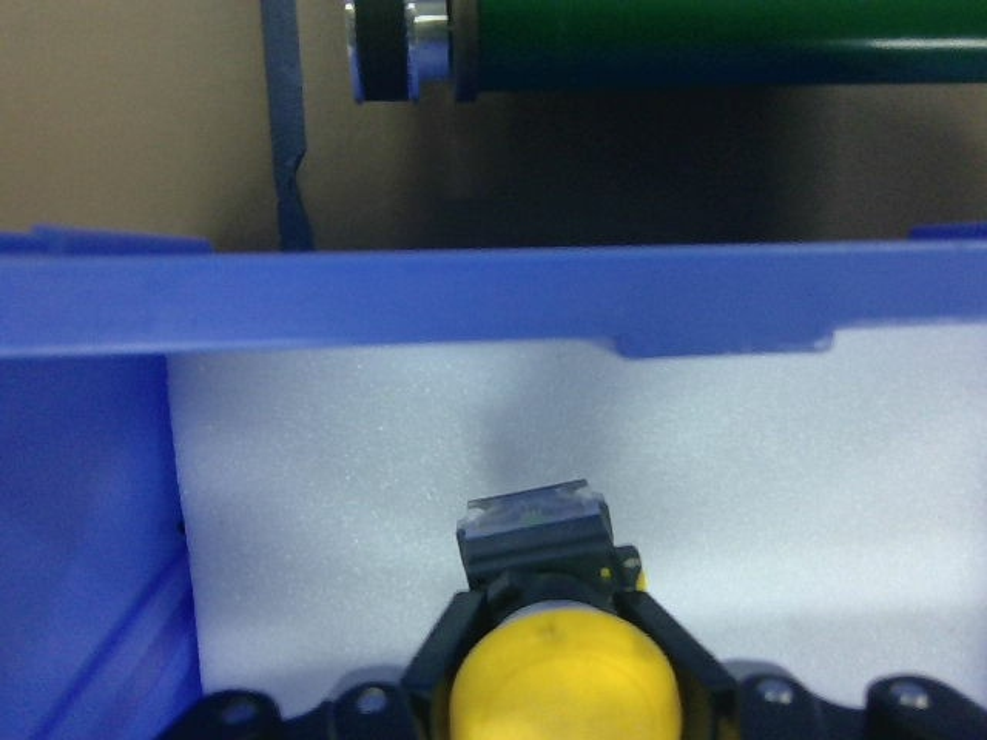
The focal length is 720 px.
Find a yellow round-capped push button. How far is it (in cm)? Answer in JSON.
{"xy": [574, 674], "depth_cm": 11.2}
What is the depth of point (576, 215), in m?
0.227
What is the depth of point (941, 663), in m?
0.236
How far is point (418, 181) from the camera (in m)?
0.220
